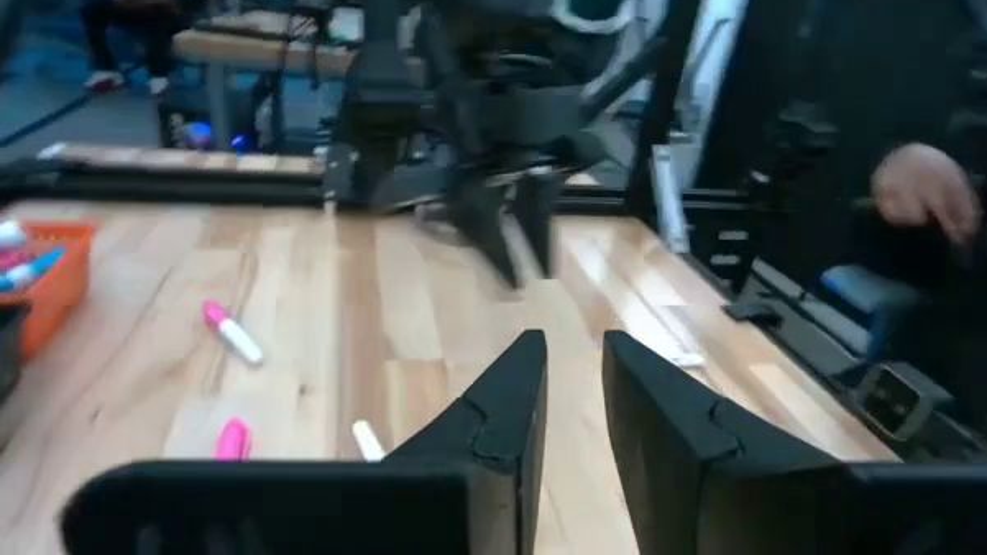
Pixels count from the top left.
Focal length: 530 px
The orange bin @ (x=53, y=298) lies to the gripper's left.
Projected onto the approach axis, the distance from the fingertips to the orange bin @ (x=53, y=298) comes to 23.3 cm.
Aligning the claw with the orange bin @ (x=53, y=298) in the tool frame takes 33.7 cm left and 8.9 cm down.
